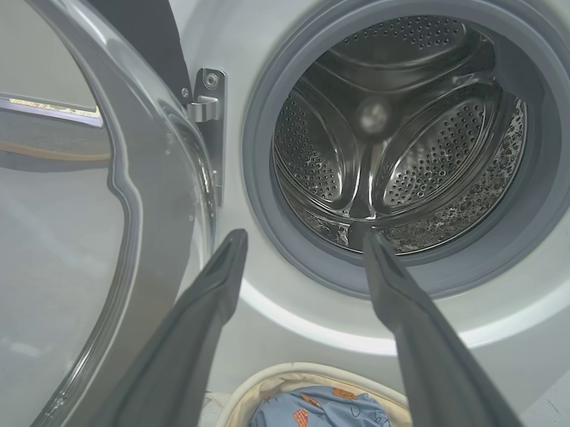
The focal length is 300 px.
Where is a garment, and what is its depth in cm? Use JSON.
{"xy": [317, 405], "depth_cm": 36.8}
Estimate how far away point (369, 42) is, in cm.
53.8
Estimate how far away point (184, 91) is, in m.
0.235
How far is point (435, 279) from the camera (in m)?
0.357
